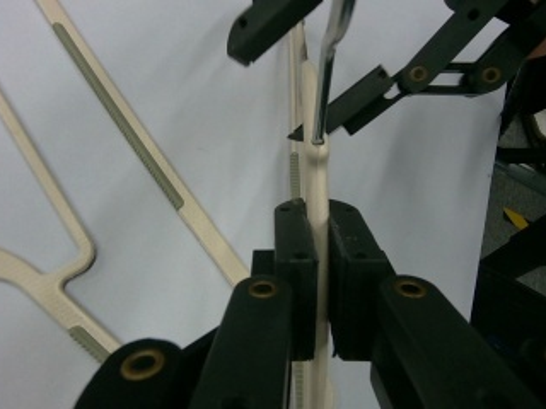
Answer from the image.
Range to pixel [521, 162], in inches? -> 47.0 inches
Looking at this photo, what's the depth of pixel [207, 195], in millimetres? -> 222 millimetres
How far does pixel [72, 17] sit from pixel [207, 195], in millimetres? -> 154 millimetres
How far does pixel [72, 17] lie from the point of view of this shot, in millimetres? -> 249 millimetres
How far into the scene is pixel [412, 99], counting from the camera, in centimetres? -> 30.2 centimetres
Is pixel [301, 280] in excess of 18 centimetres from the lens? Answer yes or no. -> no
